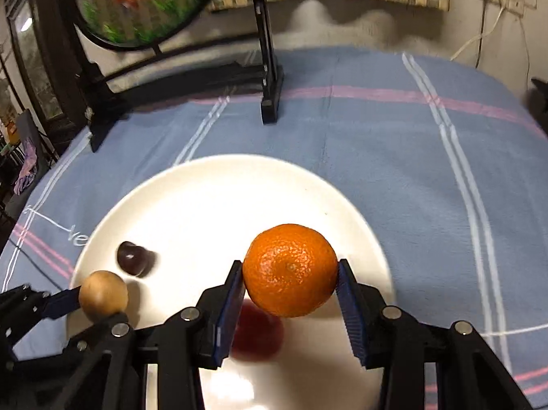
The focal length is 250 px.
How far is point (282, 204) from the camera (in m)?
0.197
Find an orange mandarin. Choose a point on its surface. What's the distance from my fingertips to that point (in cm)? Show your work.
Where the fingertips would meet: at (294, 271), depth: about 12.9 cm
Orange mandarin: at (290, 269), depth: about 10.5 cm
Ahead = object depth - fingertip depth = 10.5 - 12.9 = -2.4 cm
Right of the fingertips: about -0.2 cm
Down from the fingertips: about -0.8 cm
Distance = sqrt(ahead^2 + right^2 + down^2) = sqrt((-2.4)^2 + (-0.2)^2 + (-0.8)^2) = 2.5 cm
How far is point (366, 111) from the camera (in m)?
0.277
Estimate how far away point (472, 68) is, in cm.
34.6
